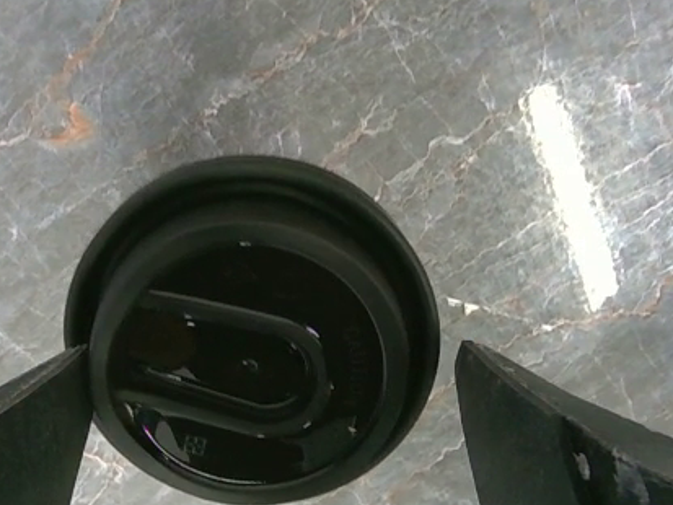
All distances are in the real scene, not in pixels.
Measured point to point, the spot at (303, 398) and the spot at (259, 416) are one centimetre apart.
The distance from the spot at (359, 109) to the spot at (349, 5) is three centimetres.
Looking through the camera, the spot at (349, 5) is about twenty-two centimetres away.
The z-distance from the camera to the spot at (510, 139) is twenty-three centimetres.
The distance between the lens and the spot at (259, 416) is fourteen centimetres.
